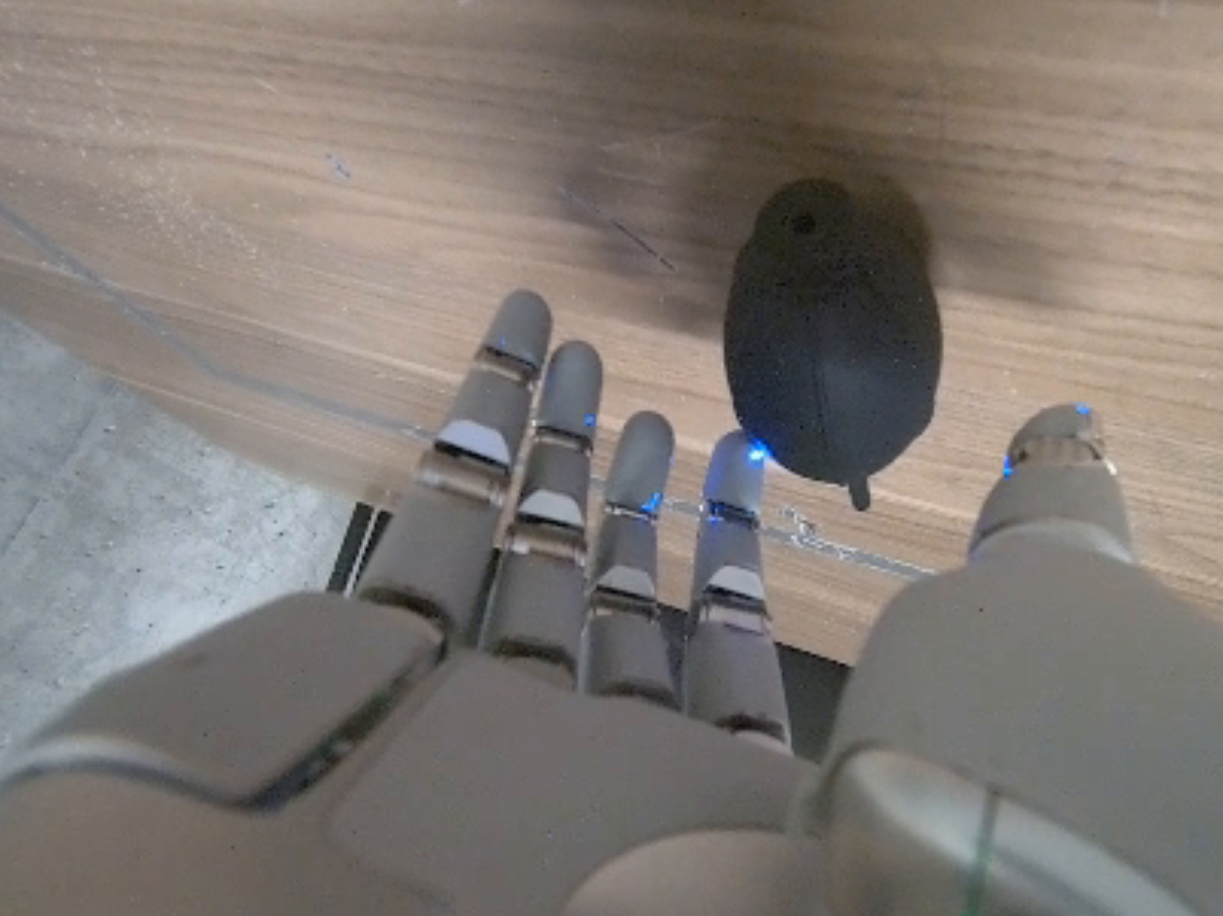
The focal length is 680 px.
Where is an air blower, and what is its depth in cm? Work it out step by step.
Position in the image: (835, 314)
Edge pixels: (732, 280), (933, 393)
Span in pixels = √((933 − 732)² + (393 − 280)²) = 231 px
Physical span ≈ 4.8 cm
Depth = focal length × physical span ÷ span in pixels = 680 × 4.8 ÷ 231 = 14.1 cm
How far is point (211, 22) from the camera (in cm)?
17.7
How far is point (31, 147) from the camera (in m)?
0.270
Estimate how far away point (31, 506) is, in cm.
56.4
